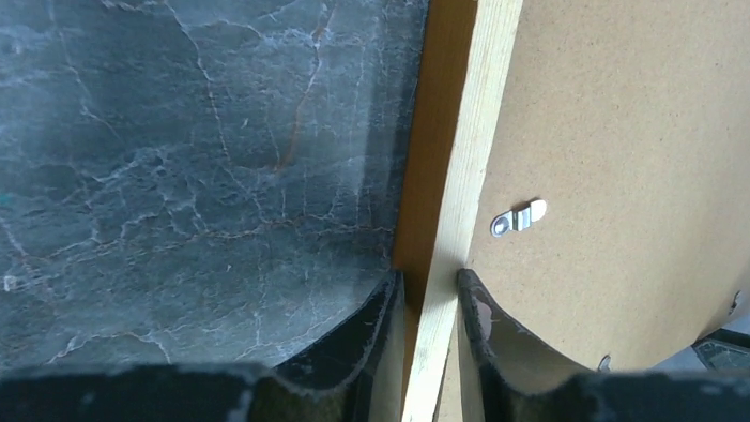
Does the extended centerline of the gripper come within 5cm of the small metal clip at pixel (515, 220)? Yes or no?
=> yes
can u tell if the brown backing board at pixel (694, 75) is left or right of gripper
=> right
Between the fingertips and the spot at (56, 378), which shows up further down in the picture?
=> the spot at (56, 378)
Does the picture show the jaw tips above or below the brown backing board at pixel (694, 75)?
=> below
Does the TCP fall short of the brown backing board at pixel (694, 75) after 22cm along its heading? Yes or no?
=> no
